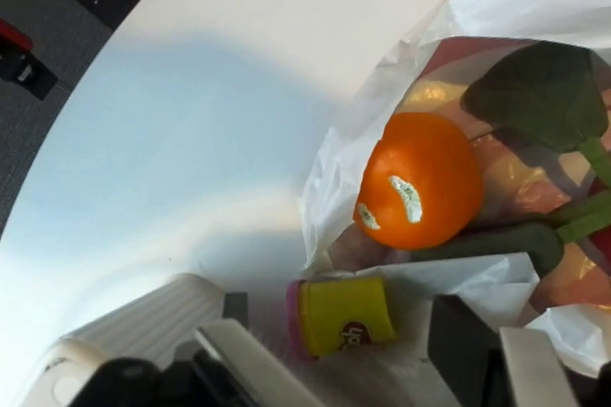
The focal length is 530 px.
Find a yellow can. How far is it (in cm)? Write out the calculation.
Location: (347, 319)
Endpoints: (290, 324), (387, 301)
Span in pixels = √((387 − 290)² + (324 − 301)²) = 100 px
Actual span ≈ 5.5 cm
Depth = focal length × actual span ÷ span in pixels = 530 × 5.5 ÷ 100 = 29.1 cm
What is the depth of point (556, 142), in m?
0.276
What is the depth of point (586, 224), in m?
0.280
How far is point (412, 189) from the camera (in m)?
0.272
